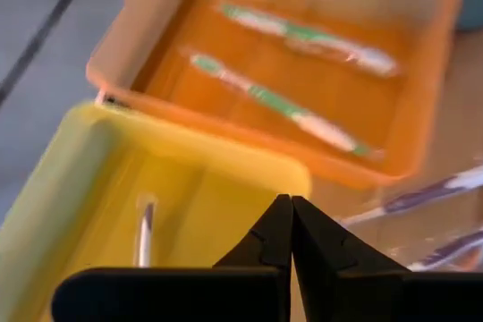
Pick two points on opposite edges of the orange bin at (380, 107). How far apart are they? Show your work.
Physical span ≈ 23.9 cm
Edges: (111, 94), (438, 94)
Span in pixels = 438 − 111 = 327 px
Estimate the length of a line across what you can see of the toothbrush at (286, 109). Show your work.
Physical span ≈ 19.3 cm
Edges: (191, 57), (374, 158)
Span in pixels = √((374 − 191)² + (158 − 57)²) = 209 px
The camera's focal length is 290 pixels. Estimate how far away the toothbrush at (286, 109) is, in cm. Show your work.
Depth = focal length × physical span ÷ span in pixels = 290 × 19.3 ÷ 209 = 26.8 cm
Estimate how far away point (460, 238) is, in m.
0.212
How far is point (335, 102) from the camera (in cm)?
26.6
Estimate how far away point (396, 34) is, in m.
0.282
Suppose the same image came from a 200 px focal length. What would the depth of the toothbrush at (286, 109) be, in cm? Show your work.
Depth = focal length × physical span ÷ span in pixels = 200 × 19.3 ÷ 209 = 18.5 cm
